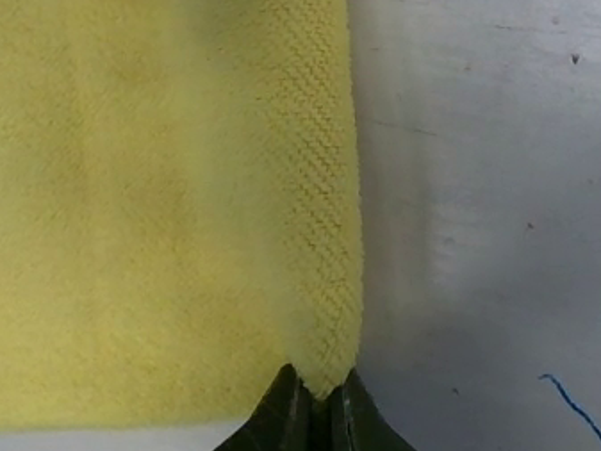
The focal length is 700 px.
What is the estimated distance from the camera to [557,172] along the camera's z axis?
0.415 ft

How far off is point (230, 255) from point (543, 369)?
0.221 feet

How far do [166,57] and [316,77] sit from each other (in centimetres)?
3.5

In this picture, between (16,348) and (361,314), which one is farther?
(16,348)

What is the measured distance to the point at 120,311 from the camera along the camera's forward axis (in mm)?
159

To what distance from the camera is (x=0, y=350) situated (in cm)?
17.3

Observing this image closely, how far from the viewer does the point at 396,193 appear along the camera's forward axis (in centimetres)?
14.0

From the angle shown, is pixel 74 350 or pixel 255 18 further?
pixel 74 350

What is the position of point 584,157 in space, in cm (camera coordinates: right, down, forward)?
(5.0, -1.2, 12.4)

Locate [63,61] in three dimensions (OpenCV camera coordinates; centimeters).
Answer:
(-5.1, -3.5, 15.8)

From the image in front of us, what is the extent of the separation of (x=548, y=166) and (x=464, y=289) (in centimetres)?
2.8

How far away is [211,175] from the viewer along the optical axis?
0.15m

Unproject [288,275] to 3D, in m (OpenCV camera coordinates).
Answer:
(-0.002, 0.010, 0.135)

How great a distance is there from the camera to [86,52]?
155 mm

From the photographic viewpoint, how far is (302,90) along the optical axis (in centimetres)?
13.4

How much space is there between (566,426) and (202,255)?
0.08 metres

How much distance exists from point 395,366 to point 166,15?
85 mm

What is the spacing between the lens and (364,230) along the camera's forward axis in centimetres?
14.4

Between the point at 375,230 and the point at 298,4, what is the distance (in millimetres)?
45

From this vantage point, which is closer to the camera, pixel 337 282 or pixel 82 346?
pixel 337 282

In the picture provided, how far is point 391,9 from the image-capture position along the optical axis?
136 millimetres
